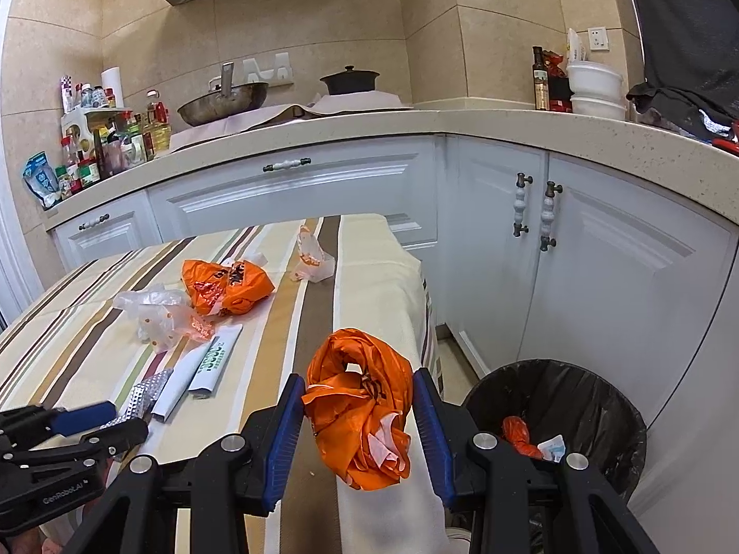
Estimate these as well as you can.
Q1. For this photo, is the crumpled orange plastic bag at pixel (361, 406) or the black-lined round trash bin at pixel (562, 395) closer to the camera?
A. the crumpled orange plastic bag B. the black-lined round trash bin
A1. A

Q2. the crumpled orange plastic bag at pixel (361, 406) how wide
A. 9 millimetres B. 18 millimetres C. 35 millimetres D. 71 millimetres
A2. C

